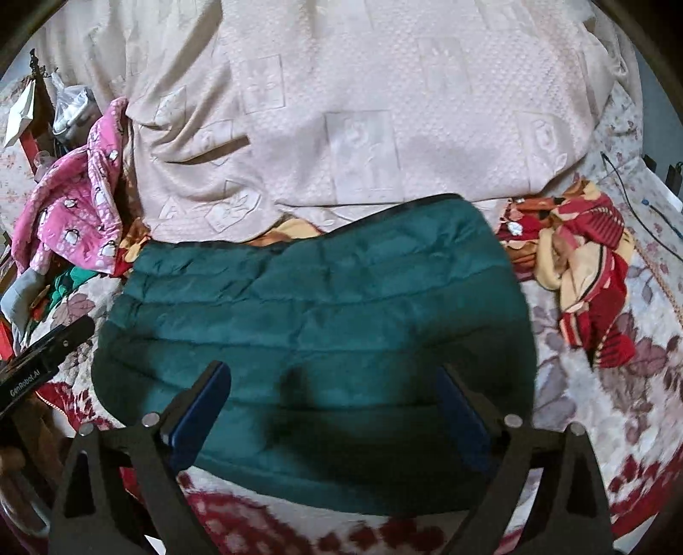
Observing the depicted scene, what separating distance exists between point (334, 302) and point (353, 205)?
0.896 ft

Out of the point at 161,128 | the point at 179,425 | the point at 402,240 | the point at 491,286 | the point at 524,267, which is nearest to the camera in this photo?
the point at 179,425

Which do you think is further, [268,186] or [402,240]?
[268,186]

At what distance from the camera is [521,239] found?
0.30 m

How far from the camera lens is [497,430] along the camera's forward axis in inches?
2.38

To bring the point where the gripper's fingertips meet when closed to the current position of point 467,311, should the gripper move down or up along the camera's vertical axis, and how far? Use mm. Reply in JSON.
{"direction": "up", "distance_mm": 23}

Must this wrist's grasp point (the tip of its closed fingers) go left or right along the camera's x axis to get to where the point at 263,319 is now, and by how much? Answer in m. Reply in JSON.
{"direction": "left", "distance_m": 0.050}

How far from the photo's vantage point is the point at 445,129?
1.099 feet

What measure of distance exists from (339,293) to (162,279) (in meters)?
0.22

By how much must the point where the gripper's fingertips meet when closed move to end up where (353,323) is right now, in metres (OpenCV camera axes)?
(0.015, -0.014, 0.052)

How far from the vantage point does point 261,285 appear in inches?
8.41

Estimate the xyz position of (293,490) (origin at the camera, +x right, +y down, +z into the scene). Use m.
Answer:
(-0.023, 0.120, 0.123)

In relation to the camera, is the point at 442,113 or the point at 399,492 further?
the point at 442,113

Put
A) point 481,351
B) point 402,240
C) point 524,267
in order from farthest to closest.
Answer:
point 524,267 → point 402,240 → point 481,351

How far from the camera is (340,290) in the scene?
0.680ft

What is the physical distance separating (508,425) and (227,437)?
152mm

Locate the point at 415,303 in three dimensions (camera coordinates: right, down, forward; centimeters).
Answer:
(6.2, 0.8, 18.3)

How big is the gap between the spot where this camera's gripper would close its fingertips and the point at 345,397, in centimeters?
3.0

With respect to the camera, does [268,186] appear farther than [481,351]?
Yes

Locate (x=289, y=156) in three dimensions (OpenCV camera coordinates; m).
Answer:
(-0.071, -0.237, 0.410)

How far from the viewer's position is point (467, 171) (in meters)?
0.34

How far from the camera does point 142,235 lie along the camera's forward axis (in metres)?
0.56

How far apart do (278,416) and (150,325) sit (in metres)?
0.18

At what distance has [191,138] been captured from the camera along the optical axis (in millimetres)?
453

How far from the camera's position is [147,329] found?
21.9cm

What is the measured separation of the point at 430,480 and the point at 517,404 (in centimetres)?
6.8

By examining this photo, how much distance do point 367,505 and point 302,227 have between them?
40.1cm
